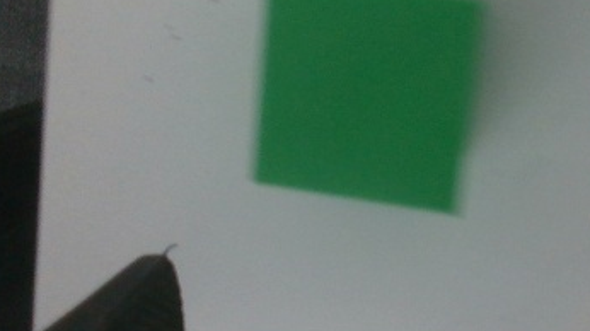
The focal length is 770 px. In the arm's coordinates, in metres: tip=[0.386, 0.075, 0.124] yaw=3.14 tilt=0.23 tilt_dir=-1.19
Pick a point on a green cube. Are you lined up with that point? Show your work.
Green cube: at (369, 89)
Going straight down, the gripper lands at: (438, 182)
Error right in the picture ≈ -0.016 m
Error up in the picture ≈ 0.024 m
Picture right, in the arm's axes = (cos(yaw), sin(yaw)) = (cos(3.14), sin(3.14)) = (-1.000, 0.002)
Picture up, in the arm's axes = (-sin(yaw), cos(yaw)) = (-0.002, -1.000)
Move = error right × picture right + error up × picture up = -0.016 × (-1.000, 0.002) + 0.024 × (-0.002, -1.000) = (0.016, -0.024) m
Goal = tip + move = (0.386, 0.075) + (0.016, -0.024) = (0.402, 0.051) m
Distance to move = √(0.016² + (-0.024)²) = 0.029 m
Lined up (within 0.02 m)? 0.029 ≥ 0.02, so no
